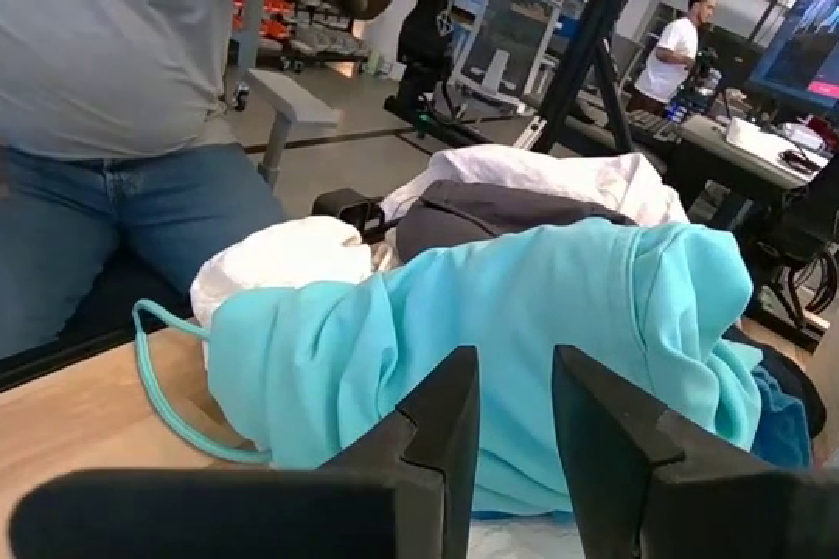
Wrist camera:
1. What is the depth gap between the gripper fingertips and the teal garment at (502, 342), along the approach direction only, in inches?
3.3 inches
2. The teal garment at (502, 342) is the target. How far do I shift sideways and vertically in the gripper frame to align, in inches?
right 0.2 inches / down 1.4 inches
